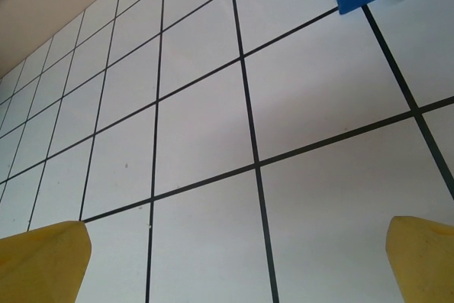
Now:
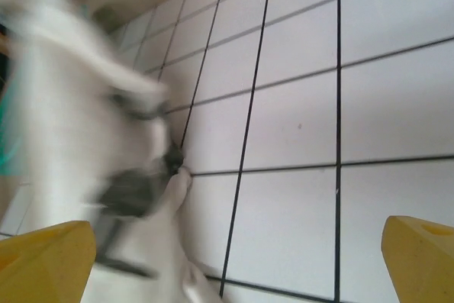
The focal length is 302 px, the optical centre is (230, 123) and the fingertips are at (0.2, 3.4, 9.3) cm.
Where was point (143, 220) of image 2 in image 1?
out of view
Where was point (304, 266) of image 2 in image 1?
out of view
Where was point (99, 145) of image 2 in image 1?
out of view
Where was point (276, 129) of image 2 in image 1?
[109, 172]
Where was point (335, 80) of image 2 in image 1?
[154, 114]
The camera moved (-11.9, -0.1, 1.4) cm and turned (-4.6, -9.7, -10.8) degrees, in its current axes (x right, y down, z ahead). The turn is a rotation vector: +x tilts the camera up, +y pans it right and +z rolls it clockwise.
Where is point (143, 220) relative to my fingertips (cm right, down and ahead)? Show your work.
Same point in image 1: out of view, so can't triangulate
Estimated depth ≈ 28.1 cm
Right of the camera = (x - centre x) × depth / focal length = (143 - 230) × 28.1 / 302 = -8.1 cm
Down from the camera = (y - centre y) × depth / focal length = (220 - 123) × 28.1 / 302 = 9.0 cm
Offset = (right, down, depth) - fingertips = (-8.1, 9.0, 28.1) - (0.2, 3.4, 9.3) = (-8.3, 5.6, 18.8) cm
Would the fingertips close on that exact spot? no
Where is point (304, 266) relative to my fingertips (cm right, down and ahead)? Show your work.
Same point in image 1: out of view, so can't triangulate
Estimated depth ≈ 22.6 cm
Right of the camera = (x - centre x) × depth / focal length = (304 - 230) × 22.6 / 302 = 5.5 cm
Down from the camera = (y - centre y) × depth / focal length = (266 - 123) × 22.6 / 302 = 10.7 cm
Offset = (right, down, depth) - fingertips = (5.5, 10.7, 22.6) - (0.2, 3.4, 9.3) = (5.3, 7.3, 13.3) cm
Would the fingertips close on that exact spot? no
